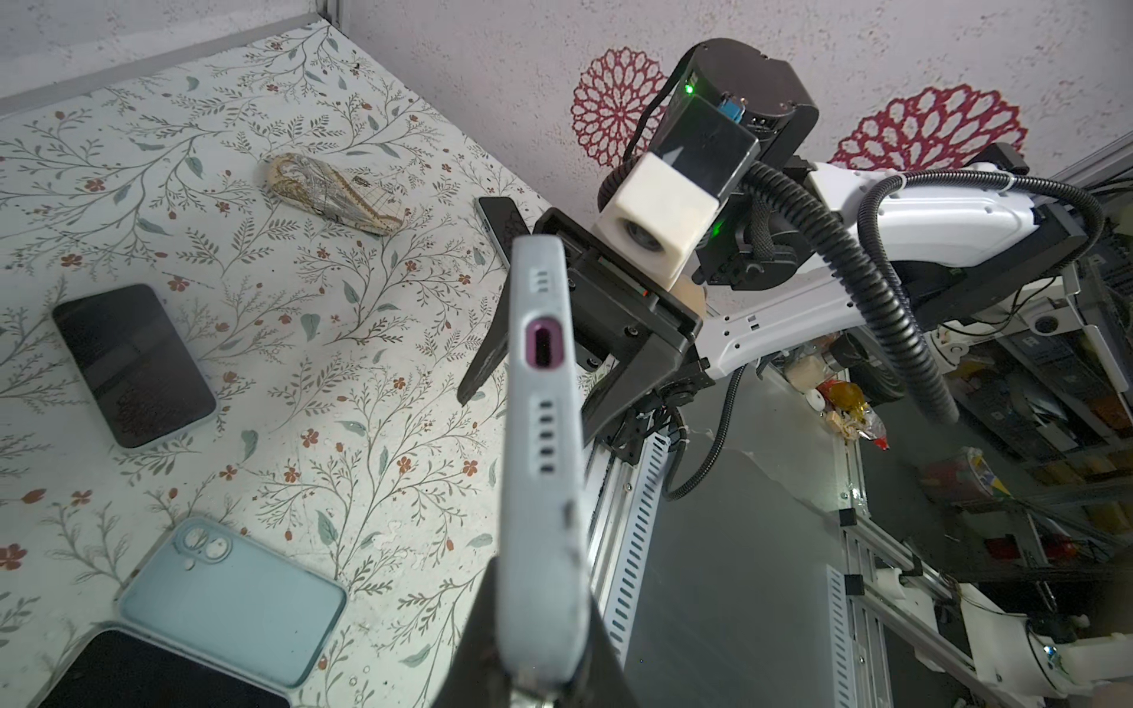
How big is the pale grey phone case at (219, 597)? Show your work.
Real span ~ 14.7 cm
Edge pixels: (148, 560), (320, 649)
Apparent span = sqrt((320 - 148)**2 + (649 - 560)**2) = 194 px
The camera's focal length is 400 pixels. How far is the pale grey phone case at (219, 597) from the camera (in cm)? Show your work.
Distance = focal length * real span / apparent span = 400 * 14.7 / 194 = 30.3 cm
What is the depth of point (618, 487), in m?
0.519
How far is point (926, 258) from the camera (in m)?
0.306
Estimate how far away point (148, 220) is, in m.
0.411
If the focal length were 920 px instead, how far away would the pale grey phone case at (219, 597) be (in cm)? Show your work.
Distance = focal length * real span / apparent span = 920 * 14.7 / 194 = 69.7 cm
